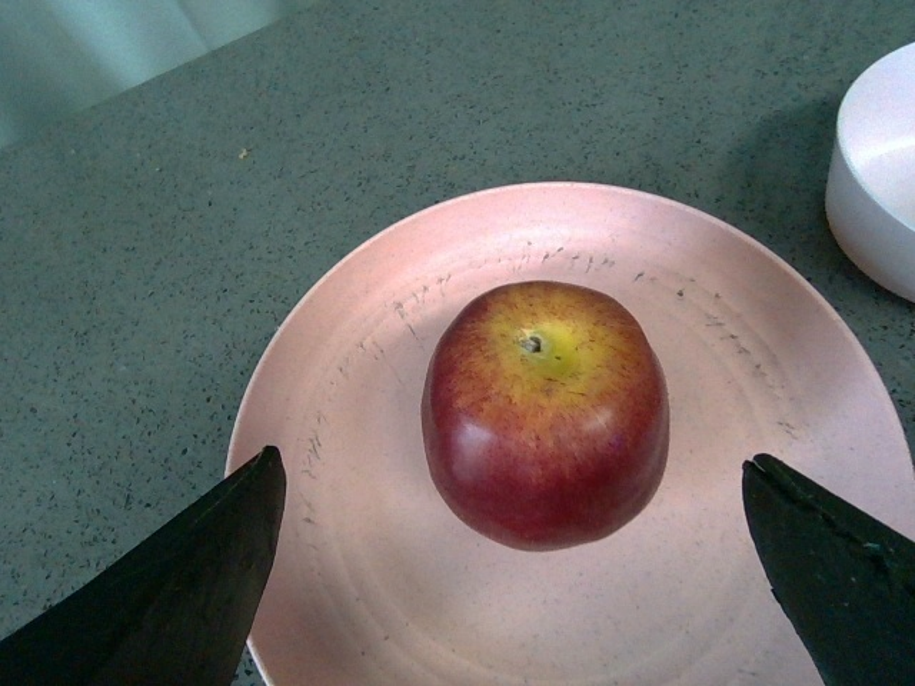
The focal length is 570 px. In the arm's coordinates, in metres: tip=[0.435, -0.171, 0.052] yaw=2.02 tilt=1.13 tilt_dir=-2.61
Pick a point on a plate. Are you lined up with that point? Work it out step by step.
Plate: pixel (386, 592)
Going straight down, the gripper lands at: (531, 597)
Offset right in the image: about -0.050 m
Offset up in the image: about 0.003 m
Image right, in the arm's axes = (cos(yaw), sin(yaw)) = (cos(2.02), sin(2.02)) = (-0.434, 0.901)
Image up, in the arm's axes = (-sin(yaw), cos(yaw)) = (-0.901, -0.434)
Move = offset right * image right + offset up * image up = -0.050 * (-0.434, 0.901) + 0.003 * (-0.901, -0.434) = (0.019, -0.046) m
Goal = tip + move = (0.435, -0.171) + (0.019, -0.046) = (0.454, -0.217) m
Length of the move = sqrt(0.019^2 + (-0.046)^2) = 0.050 m
Lined up (within 0.02 m)? 0.050 >= 0.02, so no
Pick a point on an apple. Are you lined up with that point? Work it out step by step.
Apple: pixel (545, 410)
Going straight down, the gripper lands at: (531, 597)
Offset right in the image: about 0.009 m
Offset up in the image: about 0.029 m
Image right, in the arm's axes = (cos(yaw), sin(yaw)) = (cos(2.02), sin(2.02)) = (-0.434, 0.901)
Image up, in the arm's axes = (-sin(yaw), cos(yaw)) = (-0.901, -0.434)
Move = offset right * image right + offset up * image up = 0.009 * (-0.434, 0.901) + 0.029 * (-0.901, -0.434) = (-0.030, -0.004) m
Goal = tip + move = (0.435, -0.171) + (-0.030, -0.004) = (0.405, -0.175) m
Length of the move = sqrt((-0.030)^2 + (-0.004)^2) = 0.030 m
Lined up (within 0.02 m)? 0.030 >= 0.02, so no
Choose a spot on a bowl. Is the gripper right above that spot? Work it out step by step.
Bowl: pixel (875, 150)
Going straight down, the gripper lands at: (531, 597)
Offset right in the image: about 0.166 m
Offset up in the image: about 0.179 m
Image right, in the arm's axes = (cos(yaw), sin(yaw)) = (cos(2.02), sin(2.02)) = (-0.434, 0.901)
Image up, in the arm's axes = (-sin(yaw), cos(yaw)) = (-0.901, -0.434)
Move = offset right * image right + offset up * image up = 0.166 * (-0.434, 0.901) + 0.179 * (-0.901, -0.434) = (-0.233, 0.072) m
Goal = tip + move = (0.435, -0.171) + (-0.233, 0.072) = (0.202, -0.099) m
Length of the move = sqrt((-0.233)^2 + 0.072^2) = 0.244 m
Lined up (within 0.02 m)? 0.244 >= 0.02, so no
